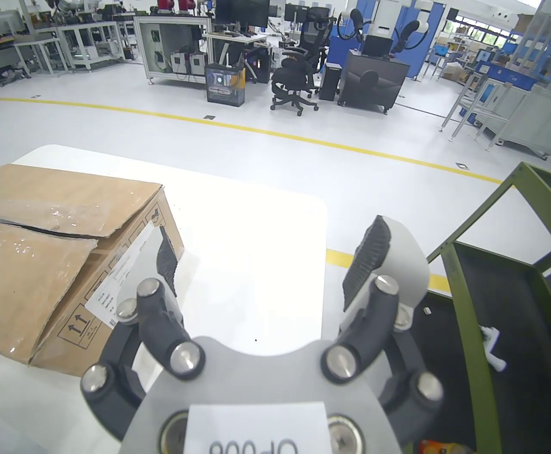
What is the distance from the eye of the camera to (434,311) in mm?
866

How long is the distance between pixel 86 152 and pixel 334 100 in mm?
3580

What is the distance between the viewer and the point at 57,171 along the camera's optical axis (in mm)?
323

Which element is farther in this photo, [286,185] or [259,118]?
[259,118]

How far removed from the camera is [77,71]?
11.665 ft

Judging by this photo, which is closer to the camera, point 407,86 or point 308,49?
point 308,49

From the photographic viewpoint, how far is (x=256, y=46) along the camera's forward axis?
319.0cm

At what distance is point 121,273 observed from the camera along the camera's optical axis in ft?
0.816

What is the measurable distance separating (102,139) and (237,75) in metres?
1.715

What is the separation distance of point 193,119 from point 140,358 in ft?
8.400

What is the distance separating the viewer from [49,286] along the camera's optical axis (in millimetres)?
182

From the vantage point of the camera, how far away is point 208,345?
6.1 centimetres

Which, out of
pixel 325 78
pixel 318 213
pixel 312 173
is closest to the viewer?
pixel 318 213

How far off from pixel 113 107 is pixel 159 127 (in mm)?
883

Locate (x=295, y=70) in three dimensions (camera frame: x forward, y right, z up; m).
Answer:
(2.625, 0.364, 1.946)

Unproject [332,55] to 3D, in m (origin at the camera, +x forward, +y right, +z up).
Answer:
(3.194, 1.052, 2.658)

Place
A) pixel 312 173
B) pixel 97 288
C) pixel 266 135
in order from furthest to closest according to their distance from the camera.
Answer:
pixel 266 135
pixel 312 173
pixel 97 288

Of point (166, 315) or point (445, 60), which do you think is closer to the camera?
point (166, 315)

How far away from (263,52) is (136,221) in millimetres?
4219

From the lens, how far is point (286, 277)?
397 millimetres

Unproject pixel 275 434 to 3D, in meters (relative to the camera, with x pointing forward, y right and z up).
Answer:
(0.042, 0.002, -0.047)

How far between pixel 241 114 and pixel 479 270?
2642 millimetres

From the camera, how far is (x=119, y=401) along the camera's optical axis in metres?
0.058
